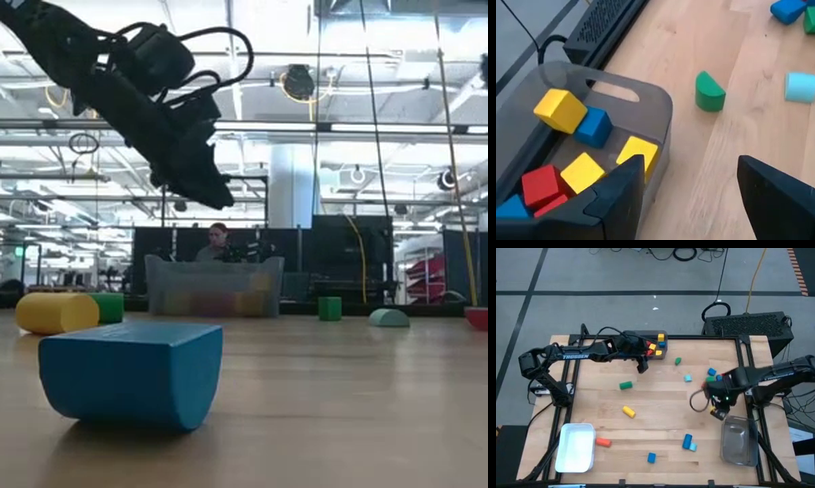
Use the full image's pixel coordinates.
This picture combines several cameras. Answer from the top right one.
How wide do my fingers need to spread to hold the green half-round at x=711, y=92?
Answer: About 3.2 cm
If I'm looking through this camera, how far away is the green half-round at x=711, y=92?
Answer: About 26.7 cm
